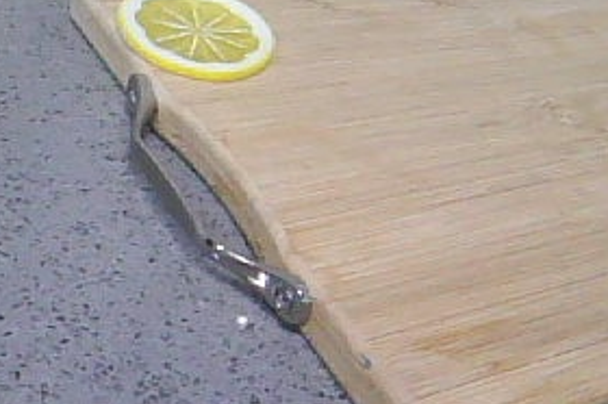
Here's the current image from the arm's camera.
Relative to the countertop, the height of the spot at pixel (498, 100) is 0.017 m.
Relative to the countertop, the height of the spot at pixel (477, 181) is 0.017 m.
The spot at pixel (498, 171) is 0.017 m above the countertop.
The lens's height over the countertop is 0.213 m.
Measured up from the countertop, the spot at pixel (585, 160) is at 0.017 m.
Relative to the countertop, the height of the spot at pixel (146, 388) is 0.000 m.
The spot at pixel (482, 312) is 0.017 m above the countertop.
